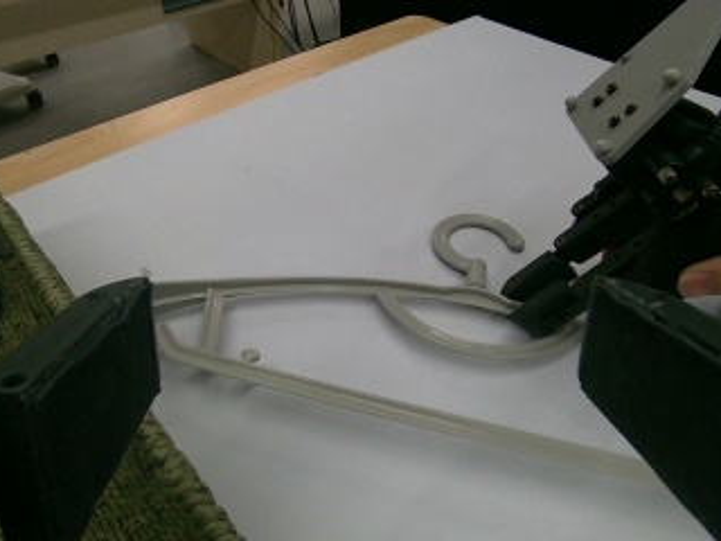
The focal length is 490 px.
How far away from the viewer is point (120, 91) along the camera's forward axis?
5.581 ft

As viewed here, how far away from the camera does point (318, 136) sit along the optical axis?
44.2 centimetres

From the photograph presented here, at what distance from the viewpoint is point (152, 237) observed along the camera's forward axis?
1.105 ft

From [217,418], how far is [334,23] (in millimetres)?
1960

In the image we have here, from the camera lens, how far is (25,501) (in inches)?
2.32

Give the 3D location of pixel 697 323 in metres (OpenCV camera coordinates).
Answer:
(0.050, 0.008, 0.077)

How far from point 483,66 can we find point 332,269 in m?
0.360

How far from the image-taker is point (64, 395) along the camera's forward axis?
0.062m

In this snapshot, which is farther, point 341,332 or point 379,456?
point 341,332

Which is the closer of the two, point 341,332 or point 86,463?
point 86,463

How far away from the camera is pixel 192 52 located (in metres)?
1.953

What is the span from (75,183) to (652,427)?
1.356ft

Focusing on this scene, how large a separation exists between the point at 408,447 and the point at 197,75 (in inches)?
74.17

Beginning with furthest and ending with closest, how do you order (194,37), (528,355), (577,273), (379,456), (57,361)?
(194,37) > (577,273) > (528,355) > (379,456) > (57,361)

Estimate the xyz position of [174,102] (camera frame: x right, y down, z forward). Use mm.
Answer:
(-201, -181, 511)

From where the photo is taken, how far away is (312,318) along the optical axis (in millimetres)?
297

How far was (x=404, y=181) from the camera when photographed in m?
0.400
